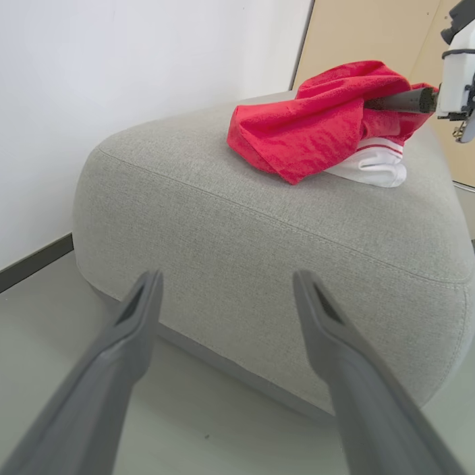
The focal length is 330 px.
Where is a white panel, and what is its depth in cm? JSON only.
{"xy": [373, 166], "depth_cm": 39.6}
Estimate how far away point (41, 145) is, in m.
0.59
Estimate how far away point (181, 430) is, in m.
0.47
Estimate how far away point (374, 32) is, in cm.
146.6
